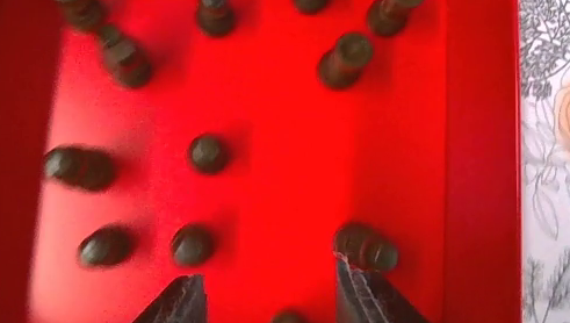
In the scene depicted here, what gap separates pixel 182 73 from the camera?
0.196 meters

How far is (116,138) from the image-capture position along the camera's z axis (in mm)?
192

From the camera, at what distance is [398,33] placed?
20.7 centimetres

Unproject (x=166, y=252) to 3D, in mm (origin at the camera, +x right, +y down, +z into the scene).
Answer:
(-45, 34, 191)

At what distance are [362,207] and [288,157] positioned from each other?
35 millimetres

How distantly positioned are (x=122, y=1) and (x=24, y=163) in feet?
0.241

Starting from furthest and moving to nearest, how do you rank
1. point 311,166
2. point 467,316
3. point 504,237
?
1. point 311,166
2. point 467,316
3. point 504,237

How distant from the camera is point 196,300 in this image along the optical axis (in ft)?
0.287

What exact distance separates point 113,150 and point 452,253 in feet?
0.444

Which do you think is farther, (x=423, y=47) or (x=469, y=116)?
(x=423, y=47)

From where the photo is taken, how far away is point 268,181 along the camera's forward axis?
0.197 metres

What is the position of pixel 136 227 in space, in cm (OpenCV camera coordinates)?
(-5.7, 2.5, 19.0)

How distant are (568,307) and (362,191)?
0.321ft

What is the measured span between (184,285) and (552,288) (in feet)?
0.588

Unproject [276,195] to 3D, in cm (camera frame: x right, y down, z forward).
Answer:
(-0.3, 1.3, 19.7)

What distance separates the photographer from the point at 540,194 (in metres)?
0.212

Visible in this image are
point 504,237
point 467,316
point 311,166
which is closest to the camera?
point 504,237

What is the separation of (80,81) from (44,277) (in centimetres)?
7.5

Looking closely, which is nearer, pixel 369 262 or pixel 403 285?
pixel 369 262

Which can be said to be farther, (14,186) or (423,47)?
(423,47)

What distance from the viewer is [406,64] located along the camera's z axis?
0.206 metres

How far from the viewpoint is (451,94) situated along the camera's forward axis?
7.95 inches

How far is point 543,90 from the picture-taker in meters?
0.216
